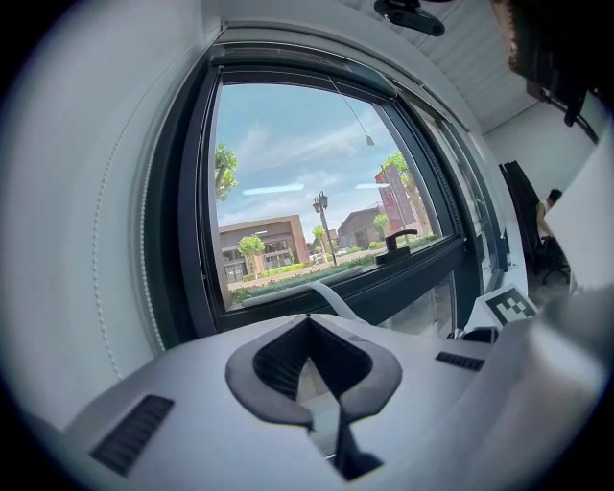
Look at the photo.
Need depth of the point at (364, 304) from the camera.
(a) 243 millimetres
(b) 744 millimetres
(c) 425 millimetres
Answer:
(a) 243 millimetres
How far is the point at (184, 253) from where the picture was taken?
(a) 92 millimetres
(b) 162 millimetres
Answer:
(b) 162 millimetres
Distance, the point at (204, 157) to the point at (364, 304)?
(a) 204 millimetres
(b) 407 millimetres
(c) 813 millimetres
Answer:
(b) 407 millimetres
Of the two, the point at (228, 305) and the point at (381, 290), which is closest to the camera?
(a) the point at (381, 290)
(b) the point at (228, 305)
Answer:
(b) the point at (228, 305)
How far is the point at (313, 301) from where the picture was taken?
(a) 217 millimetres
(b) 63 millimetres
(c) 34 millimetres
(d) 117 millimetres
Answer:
(a) 217 millimetres
